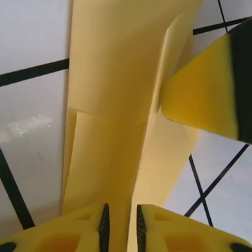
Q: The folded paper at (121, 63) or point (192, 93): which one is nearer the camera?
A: point (192, 93)
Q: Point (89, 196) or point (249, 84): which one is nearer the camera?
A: point (249, 84)
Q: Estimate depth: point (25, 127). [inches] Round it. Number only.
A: 4
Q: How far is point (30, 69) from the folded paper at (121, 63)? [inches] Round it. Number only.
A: 2
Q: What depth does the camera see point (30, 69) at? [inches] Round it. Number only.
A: 4
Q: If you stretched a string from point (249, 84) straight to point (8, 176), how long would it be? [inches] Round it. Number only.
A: 3
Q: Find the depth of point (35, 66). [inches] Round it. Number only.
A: 4
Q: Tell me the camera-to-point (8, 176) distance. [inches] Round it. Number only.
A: 3
